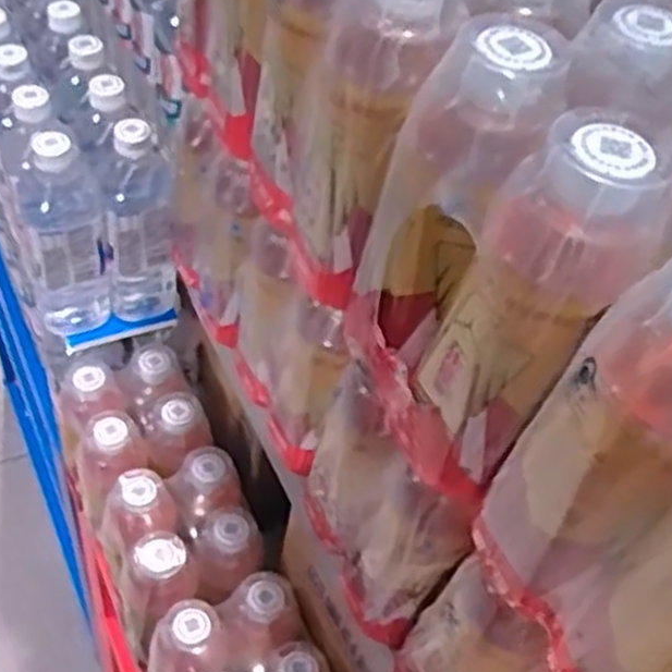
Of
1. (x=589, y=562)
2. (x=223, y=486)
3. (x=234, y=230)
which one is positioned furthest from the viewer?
(x=223, y=486)

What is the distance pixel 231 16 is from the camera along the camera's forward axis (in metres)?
0.525

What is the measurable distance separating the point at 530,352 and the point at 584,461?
51mm

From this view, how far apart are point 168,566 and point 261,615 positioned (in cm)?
8.9

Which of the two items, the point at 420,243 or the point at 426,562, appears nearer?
the point at 420,243

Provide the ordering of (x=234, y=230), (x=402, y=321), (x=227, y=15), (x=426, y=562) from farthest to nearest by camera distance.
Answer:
(x=234, y=230) > (x=227, y=15) > (x=426, y=562) > (x=402, y=321)

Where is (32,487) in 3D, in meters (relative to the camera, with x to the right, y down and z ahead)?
(-0.672, 0.334, 1.855)

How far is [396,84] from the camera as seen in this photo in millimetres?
404

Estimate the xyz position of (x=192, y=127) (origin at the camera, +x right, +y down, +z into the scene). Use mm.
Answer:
(-108, -155, 658)

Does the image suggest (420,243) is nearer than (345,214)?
Yes

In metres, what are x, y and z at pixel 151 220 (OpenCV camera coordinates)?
(-0.160, -0.100, 0.753)

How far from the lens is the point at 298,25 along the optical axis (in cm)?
44.5

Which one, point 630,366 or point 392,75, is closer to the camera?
point 630,366

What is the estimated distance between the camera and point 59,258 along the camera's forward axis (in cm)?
74.2

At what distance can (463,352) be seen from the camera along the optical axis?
14.47 inches

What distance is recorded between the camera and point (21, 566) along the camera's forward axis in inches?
68.07

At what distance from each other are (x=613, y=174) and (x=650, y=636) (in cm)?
15.7

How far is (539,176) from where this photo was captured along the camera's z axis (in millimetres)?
320

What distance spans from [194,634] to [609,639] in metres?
0.423

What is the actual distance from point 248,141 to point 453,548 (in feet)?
0.920

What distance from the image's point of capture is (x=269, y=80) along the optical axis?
48.5cm

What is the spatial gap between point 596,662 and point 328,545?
0.285 meters

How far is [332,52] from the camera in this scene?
16.67 inches
